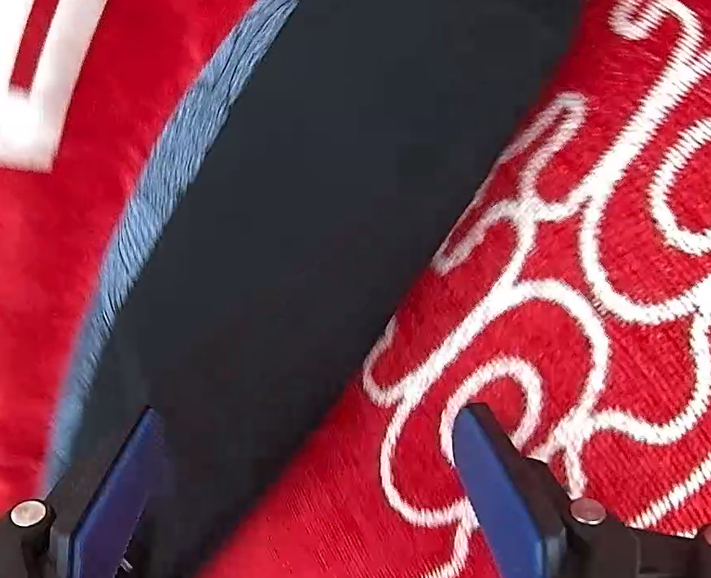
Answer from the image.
In this picture, how far from the camera is pixel (94, 173)?
283 mm
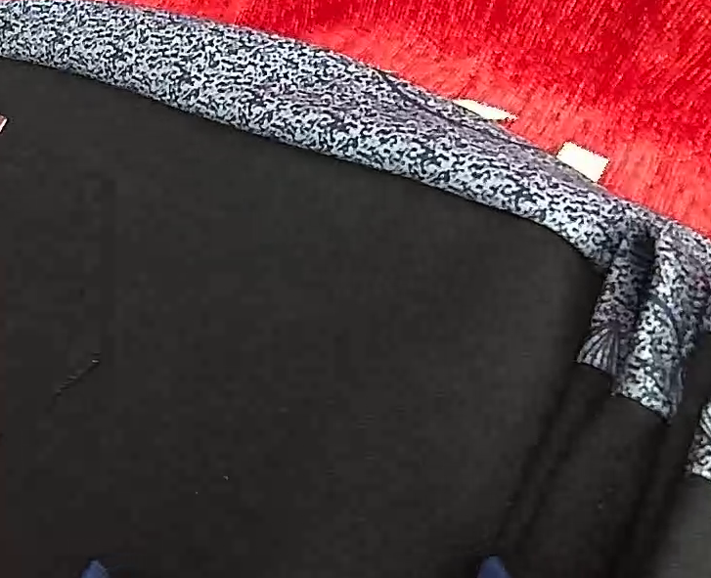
In this picture, how far from the camera is pixel (63, 239)?
146 mm
